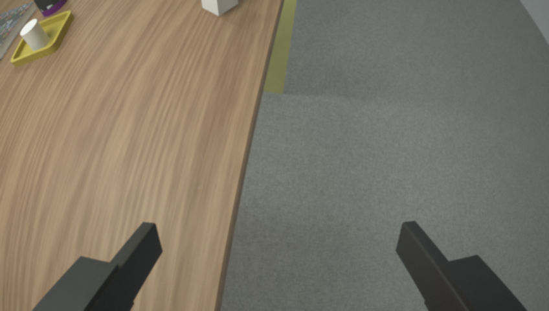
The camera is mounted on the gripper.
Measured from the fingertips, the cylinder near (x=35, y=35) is 44.5 centimetres away.
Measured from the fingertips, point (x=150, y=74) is 24.6 centimetres away.
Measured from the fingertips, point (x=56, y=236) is 23.9 centimetres away.
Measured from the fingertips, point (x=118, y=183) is 18.6 centimetres away.
